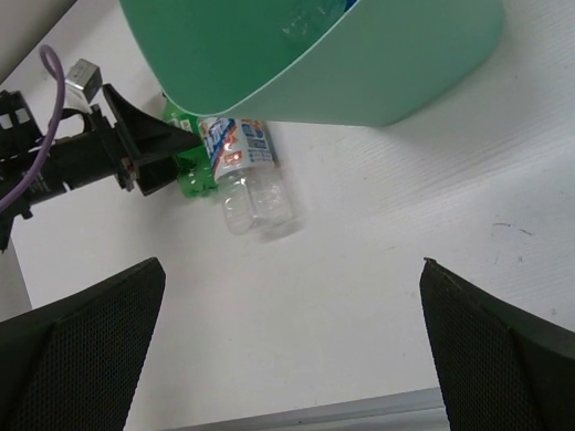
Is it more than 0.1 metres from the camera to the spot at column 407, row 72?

yep

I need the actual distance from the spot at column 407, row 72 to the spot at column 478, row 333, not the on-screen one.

about 0.258 metres

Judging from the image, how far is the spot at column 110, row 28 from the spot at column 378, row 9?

about 0.598 metres

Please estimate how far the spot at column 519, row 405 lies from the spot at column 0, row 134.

about 0.518 metres

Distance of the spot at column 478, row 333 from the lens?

about 0.097 metres

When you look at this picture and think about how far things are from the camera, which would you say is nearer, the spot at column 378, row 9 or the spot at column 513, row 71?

the spot at column 378, row 9

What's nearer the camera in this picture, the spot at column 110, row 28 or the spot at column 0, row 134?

the spot at column 0, row 134

